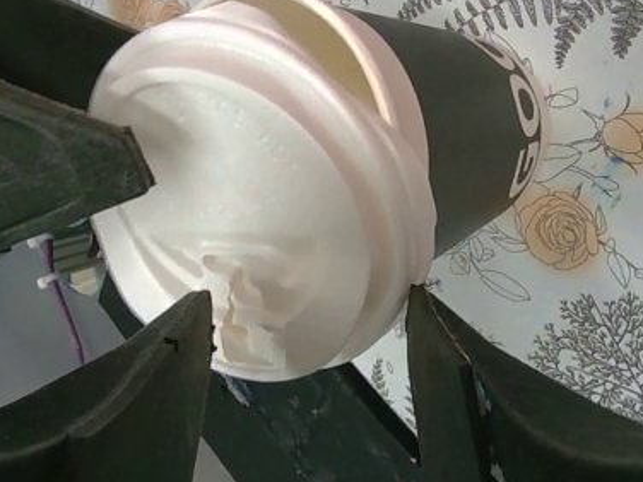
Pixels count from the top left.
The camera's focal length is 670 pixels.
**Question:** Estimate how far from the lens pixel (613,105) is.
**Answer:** Approximately 20.8 cm.

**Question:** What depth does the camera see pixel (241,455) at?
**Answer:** Approximately 38.2 cm.

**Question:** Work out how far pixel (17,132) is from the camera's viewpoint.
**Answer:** Approximately 12.0 cm.

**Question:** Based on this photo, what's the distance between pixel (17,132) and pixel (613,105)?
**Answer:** Approximately 17.1 cm.

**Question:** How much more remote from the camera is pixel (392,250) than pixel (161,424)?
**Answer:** Approximately 3.8 cm.

